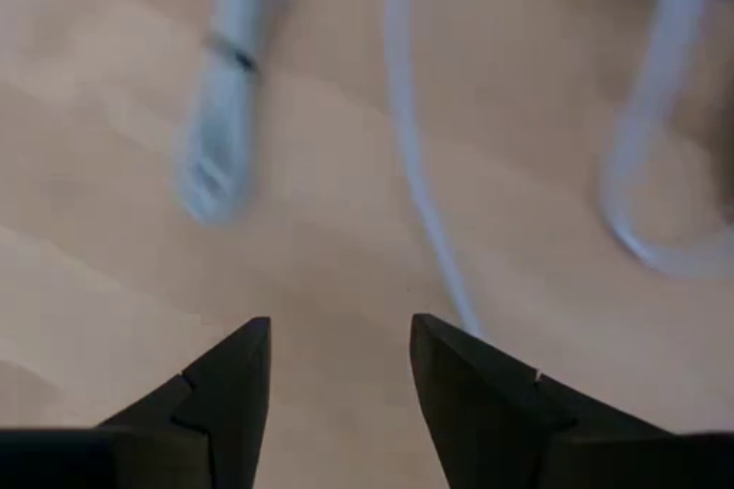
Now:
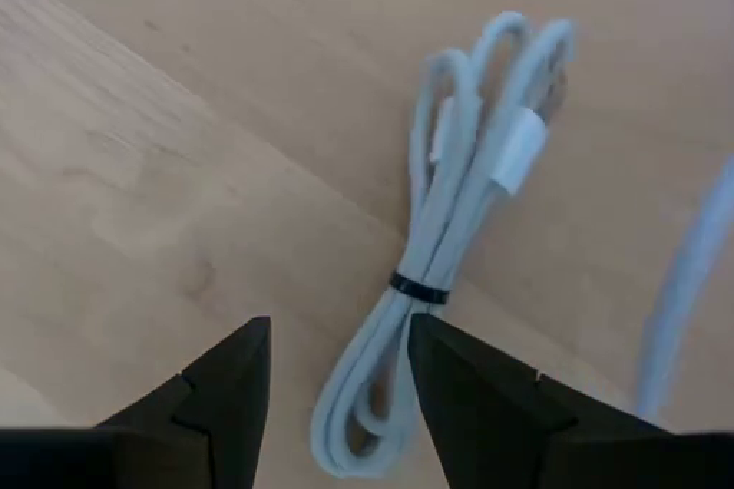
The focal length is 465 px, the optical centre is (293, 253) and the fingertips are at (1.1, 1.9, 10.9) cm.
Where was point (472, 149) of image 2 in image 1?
out of view
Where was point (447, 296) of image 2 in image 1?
[256, 63]
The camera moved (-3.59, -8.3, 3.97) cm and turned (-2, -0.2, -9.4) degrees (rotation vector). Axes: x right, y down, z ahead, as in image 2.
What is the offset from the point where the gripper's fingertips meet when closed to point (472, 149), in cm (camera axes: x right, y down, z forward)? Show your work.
In image 1: out of view, so can't triangulate
Depth by eye ≈ 10.9 cm
Right of the camera = (x - centre x) × depth / focal length = (472 - 293) × 10.9 / 465 = 4.2 cm
Down from the camera = (y - centre y) × depth / focal length = (149 - 253) × 10.9 / 465 = -2.4 cm
From the fingertips = (right, down, depth) - fingertips = (4.2, -2.4, 10.9) - (1.1, 1.9, 10.9) = (3.1, -4.3, 0.0) cm
Between the fingers? no
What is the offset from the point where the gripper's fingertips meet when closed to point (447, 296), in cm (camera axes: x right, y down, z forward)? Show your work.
In image 1: (256, 63)
Lens distortion: small
With the camera's turn undone = (256, 63) rotated by (2, 0.2, 9.4) degrees = (290, 40)
Shift in y = 40 - 296 = -256 px
Pixels from centre = 40 - 253 = -213 px
Depth = (focal length × move down - pixels from centre × move ahead) / shift = (465 × (-8.3) - (-213) × 3.97) / (-256) = (-3859.5 - (-845.61)) / (-256) = -3013.89 / (-256) = 11.8 cm
Right of the camera = (x - centre x) × depth / focal length = (447 - 293) × 11.8 / 465 = 3.9 cm
Down from the camera = (y - centre y) × depth / focal length = (296 - 253) × 11.8 / 465 = 1.1 cm
From the fingertips = (right, down, depth) - fingertips = (3.9, 1.1, 11.8) - (1.1, 1.9, 10.9) = (2.8, -0.8, 0.9) cm
Between the fingers? maybe
